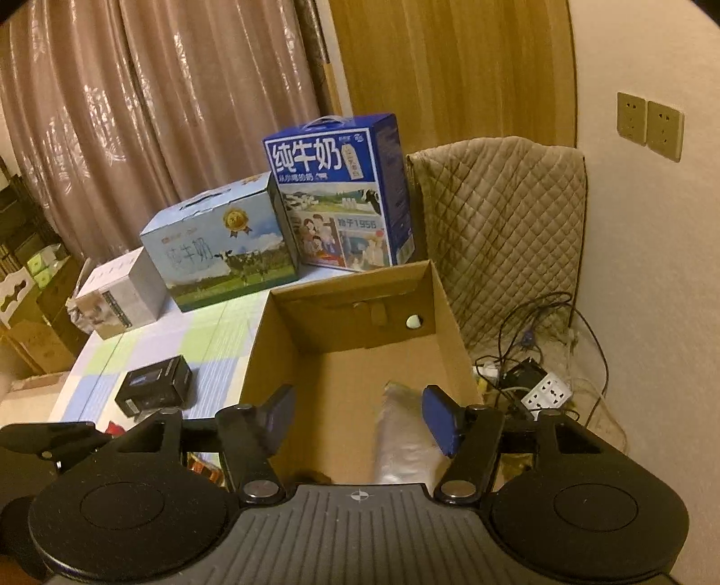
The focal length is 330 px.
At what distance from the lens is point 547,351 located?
0.807m

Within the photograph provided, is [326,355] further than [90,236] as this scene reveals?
No

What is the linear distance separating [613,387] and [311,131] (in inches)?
34.00

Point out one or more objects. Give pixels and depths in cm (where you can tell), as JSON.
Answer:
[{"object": "silver foil pouch", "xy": [400, 443], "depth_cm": 32.0}, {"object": "quilted chair", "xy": [500, 234], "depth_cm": 67.5}, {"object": "open cardboard box", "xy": [443, 306]}]

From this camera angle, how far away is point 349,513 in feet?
0.169

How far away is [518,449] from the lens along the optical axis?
0.271 feet

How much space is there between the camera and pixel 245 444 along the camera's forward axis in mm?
74

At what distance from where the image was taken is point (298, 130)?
525 millimetres

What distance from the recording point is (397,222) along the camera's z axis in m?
0.572

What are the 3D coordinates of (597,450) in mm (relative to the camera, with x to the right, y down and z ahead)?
(60, 35, 64)

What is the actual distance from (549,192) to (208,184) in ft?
4.733

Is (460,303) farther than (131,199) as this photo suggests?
No

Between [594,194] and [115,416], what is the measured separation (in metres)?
1.095

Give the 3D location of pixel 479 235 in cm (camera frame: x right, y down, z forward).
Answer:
(25.3, -16.1, 66.7)

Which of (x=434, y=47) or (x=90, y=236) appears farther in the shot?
(x=90, y=236)

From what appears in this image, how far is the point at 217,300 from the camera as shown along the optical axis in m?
0.668

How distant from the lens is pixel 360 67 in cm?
50.3

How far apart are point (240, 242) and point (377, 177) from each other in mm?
282
